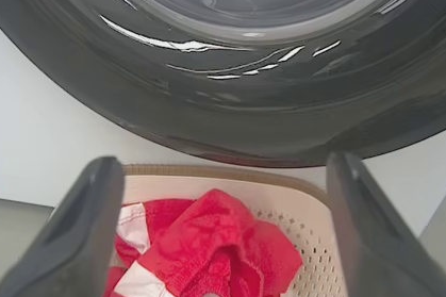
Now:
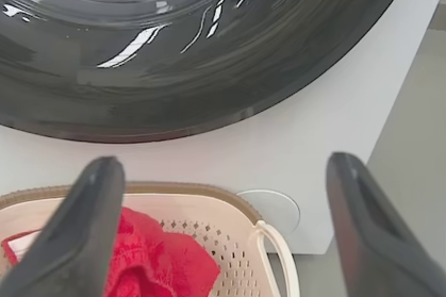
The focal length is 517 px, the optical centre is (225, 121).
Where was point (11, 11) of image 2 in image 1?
[130, 7]
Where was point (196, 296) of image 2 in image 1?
[278, 283]
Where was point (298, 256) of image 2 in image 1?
hidden
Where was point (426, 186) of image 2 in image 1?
out of view
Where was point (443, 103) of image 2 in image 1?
out of view
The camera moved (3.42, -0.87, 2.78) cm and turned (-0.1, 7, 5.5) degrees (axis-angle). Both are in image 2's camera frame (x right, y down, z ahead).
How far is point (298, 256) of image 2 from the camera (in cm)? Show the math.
In image 1: hidden, so can't triangulate
Depth ≈ 73.2 cm
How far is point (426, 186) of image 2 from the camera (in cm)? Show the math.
In image 1: out of view, so can't triangulate
Depth ≈ 91.0 cm
